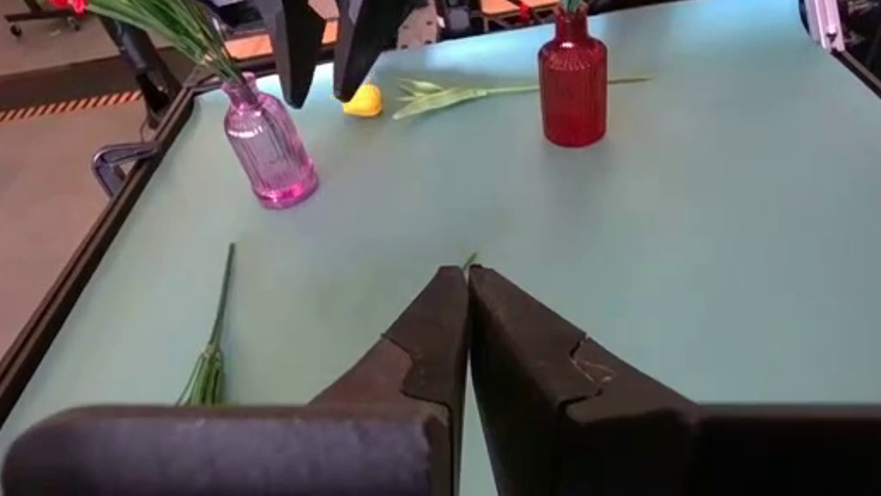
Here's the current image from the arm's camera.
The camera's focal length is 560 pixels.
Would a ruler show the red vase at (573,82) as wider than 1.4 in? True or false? true
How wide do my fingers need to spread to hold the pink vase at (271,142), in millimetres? 57 mm
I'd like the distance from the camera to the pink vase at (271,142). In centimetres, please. 49.9 cm
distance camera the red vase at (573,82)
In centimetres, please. 47.5 cm
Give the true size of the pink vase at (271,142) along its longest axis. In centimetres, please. 12.7 cm
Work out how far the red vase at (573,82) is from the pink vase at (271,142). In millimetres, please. 271 mm
